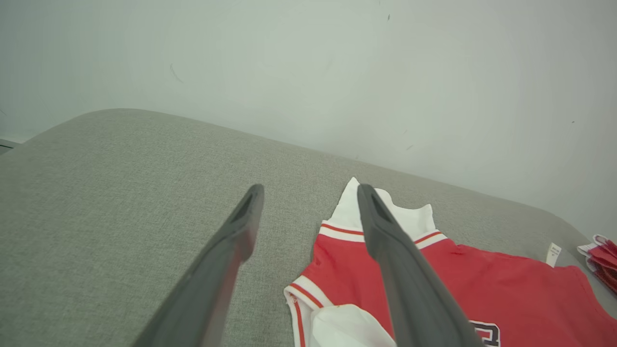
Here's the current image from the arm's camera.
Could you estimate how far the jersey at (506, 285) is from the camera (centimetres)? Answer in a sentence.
Along the camera's viewing axis, the jersey at (506, 285) is 25.2 centimetres out.
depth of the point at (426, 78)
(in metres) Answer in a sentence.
The range from the camera to the point at (426, 78) is 0.497 metres.
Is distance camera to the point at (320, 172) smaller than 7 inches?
No
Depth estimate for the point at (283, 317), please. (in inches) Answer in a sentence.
The point at (283, 317) sits 6.9 inches from the camera.
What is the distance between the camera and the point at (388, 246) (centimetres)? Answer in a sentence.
The depth of the point at (388, 246) is 7.3 centimetres.
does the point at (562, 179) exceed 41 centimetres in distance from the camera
Yes
